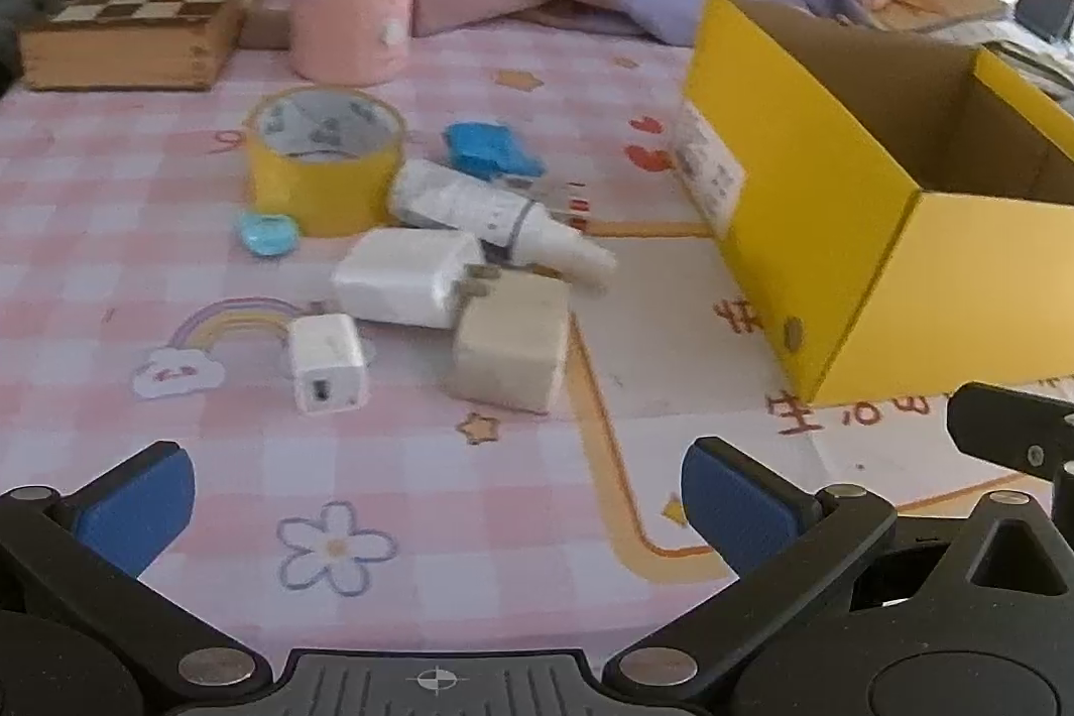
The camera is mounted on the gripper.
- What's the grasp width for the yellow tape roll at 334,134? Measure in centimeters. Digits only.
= 7.7
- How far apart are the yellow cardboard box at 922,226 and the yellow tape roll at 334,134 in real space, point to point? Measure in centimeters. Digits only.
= 31.5
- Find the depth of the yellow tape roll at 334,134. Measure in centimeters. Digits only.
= 43.2
